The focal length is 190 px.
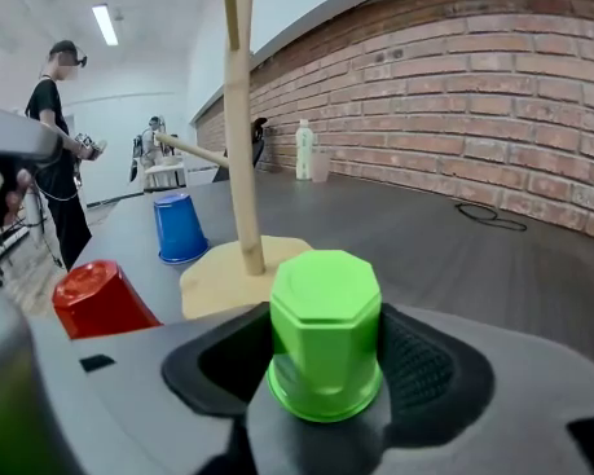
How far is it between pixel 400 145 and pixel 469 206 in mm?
289

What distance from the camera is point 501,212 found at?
326 mm

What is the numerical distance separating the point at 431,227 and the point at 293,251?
0.848 ft

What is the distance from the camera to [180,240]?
0.241 metres

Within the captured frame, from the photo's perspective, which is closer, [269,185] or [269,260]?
[269,260]

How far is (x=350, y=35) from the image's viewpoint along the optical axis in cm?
49.7

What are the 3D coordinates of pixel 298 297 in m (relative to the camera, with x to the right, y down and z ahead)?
(0.000, 0.028, 0.093)

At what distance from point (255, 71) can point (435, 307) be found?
5.463 ft

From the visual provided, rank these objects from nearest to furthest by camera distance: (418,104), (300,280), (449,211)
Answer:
(300,280), (449,211), (418,104)

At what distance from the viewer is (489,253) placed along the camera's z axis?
0.210 m

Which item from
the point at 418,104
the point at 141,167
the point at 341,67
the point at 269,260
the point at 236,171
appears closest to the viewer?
the point at 236,171

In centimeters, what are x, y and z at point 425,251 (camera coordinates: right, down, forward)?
(17.7, 2.4, 23.9)

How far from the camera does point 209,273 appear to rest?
0.680 feet

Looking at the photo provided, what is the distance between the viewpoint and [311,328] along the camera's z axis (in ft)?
0.270

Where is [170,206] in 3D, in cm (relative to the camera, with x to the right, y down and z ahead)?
(-16.1, -3.5, 22.6)

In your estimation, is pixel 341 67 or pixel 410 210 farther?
pixel 341 67

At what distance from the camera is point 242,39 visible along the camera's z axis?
0.105 metres

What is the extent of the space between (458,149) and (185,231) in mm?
643

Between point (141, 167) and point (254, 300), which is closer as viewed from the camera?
point (254, 300)

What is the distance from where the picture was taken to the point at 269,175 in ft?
2.714

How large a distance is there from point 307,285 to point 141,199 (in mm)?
710

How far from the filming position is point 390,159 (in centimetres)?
57.8

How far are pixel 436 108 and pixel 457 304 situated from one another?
550mm
